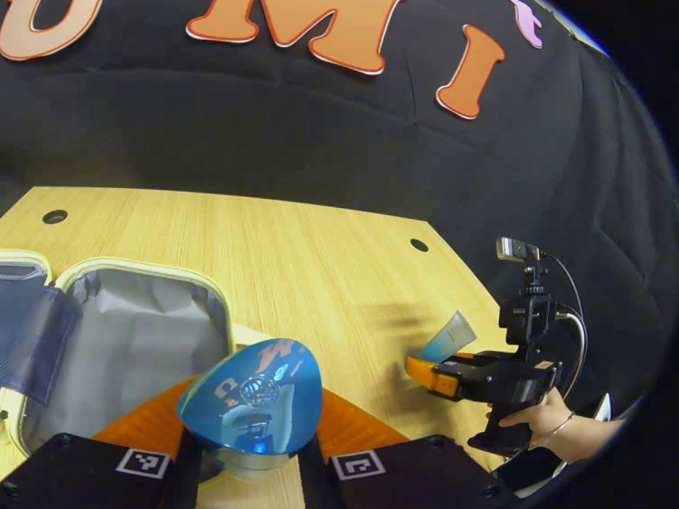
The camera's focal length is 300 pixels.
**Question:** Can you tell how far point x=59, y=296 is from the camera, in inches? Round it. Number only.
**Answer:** 8

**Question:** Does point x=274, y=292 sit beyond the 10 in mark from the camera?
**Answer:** yes

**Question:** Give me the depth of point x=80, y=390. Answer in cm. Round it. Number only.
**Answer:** 18

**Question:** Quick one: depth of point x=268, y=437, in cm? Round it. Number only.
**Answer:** 8

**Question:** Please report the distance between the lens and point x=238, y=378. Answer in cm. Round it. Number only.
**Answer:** 9

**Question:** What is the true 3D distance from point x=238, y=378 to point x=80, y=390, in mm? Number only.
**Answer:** 261

